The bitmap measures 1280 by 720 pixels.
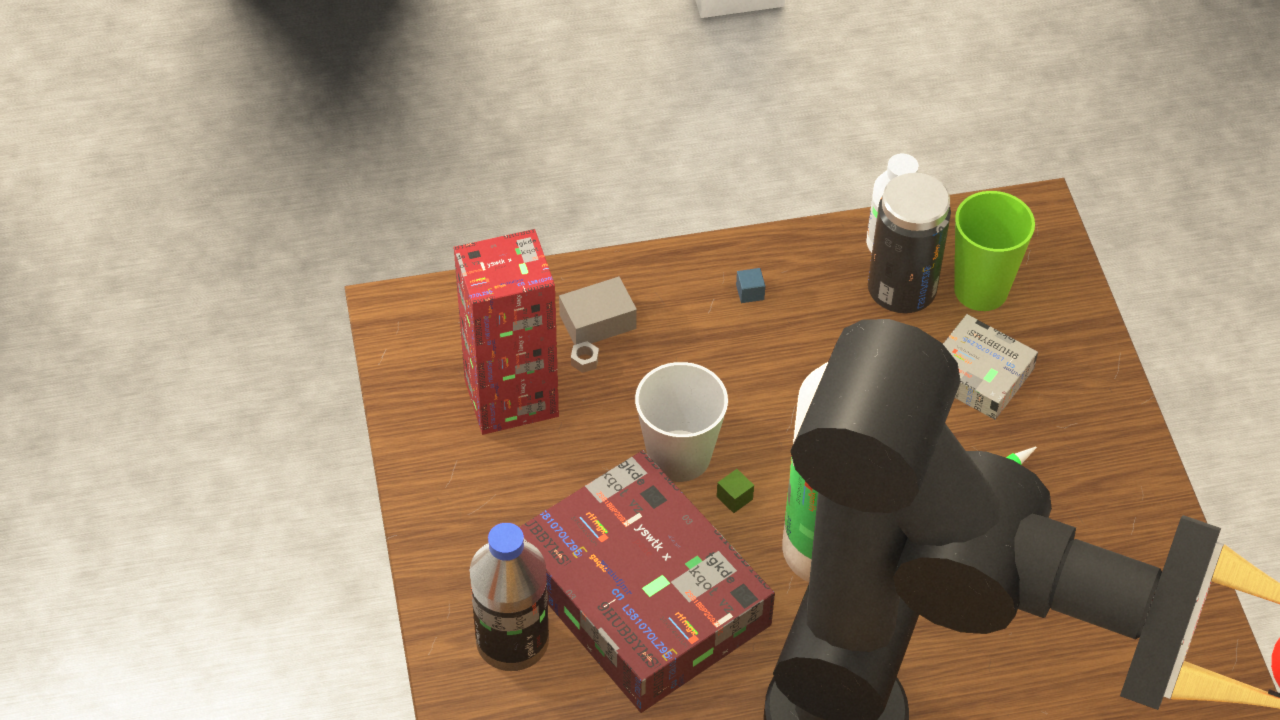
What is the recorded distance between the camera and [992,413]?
2283mm

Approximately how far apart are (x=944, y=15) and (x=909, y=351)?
7.385 ft

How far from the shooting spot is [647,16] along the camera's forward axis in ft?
12.594

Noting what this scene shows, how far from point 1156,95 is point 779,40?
1.998 feet

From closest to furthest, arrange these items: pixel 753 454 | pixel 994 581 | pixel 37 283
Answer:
pixel 994 581, pixel 753 454, pixel 37 283

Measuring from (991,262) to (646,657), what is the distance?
0.544 meters

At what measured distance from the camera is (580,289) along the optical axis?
7.679 ft

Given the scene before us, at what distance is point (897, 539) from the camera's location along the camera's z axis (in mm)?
1792

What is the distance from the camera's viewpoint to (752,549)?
7.206ft

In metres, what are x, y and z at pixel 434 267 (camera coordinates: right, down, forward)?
(-0.308, -0.139, 3.517)

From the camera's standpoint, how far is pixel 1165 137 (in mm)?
3690

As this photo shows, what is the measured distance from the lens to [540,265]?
213.3cm

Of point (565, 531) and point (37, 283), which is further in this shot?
point (37, 283)

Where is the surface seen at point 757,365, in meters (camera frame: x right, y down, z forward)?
(0.116, 0.005, 2.326)

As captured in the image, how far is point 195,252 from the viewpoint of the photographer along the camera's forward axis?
138.96 inches

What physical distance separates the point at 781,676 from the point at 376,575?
52.49 inches

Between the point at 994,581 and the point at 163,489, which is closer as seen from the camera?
the point at 994,581
